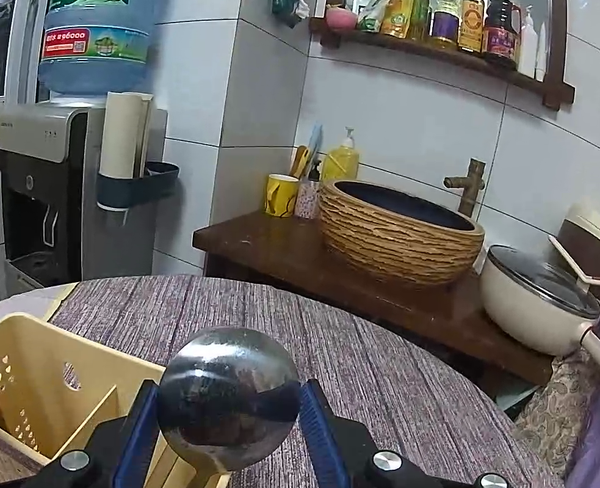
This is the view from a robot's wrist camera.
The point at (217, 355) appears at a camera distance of 107 millimeters.
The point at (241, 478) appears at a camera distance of 259 millimeters.
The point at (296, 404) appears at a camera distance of 112 millimeters.
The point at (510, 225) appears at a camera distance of 949 millimeters.
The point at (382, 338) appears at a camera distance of 527 millimeters.
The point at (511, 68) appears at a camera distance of 768 millimeters.
